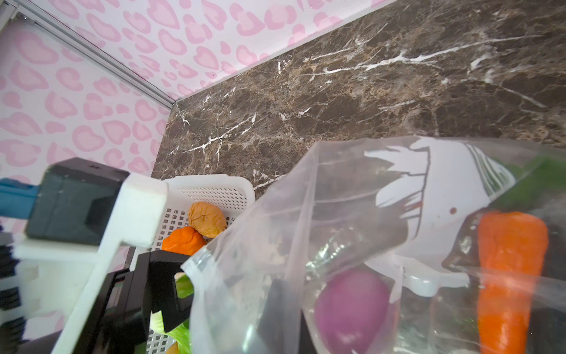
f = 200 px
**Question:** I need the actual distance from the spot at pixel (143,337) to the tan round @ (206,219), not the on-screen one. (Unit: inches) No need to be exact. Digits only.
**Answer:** 10

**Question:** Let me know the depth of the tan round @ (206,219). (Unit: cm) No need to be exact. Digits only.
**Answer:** 36

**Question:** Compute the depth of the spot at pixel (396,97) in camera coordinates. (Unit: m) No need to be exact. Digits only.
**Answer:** 0.30

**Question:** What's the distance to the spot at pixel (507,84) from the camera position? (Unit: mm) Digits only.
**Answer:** 238

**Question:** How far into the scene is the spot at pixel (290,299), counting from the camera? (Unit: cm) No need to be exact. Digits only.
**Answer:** 8

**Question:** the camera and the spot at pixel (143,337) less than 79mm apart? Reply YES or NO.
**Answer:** NO.

